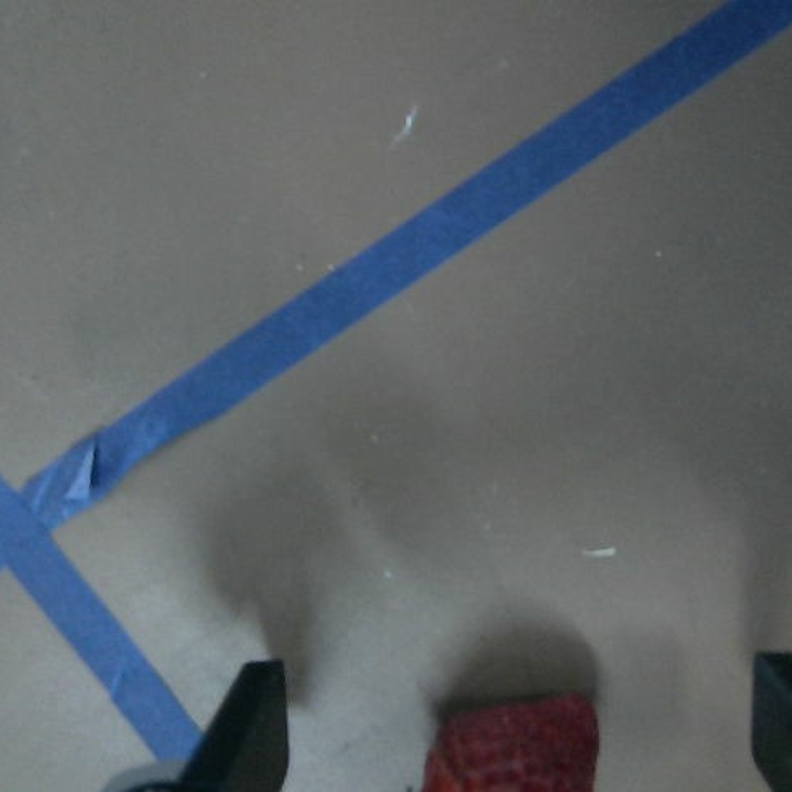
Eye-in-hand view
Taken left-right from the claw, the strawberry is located 0.2 cm right.
